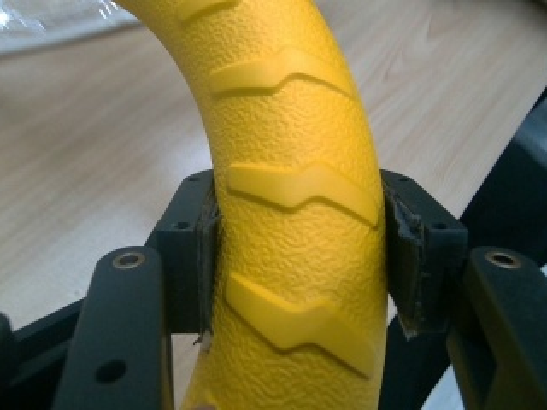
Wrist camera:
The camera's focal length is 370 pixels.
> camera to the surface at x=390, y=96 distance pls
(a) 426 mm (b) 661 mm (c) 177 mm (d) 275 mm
d
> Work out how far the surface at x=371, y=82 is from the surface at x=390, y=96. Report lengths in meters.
0.017 m.
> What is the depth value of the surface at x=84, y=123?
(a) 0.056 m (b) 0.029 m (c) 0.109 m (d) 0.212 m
d
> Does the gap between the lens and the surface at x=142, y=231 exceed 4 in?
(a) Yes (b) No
a
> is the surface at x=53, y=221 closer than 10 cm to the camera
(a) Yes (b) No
b
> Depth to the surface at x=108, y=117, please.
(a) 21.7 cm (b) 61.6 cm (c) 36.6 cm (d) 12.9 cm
a
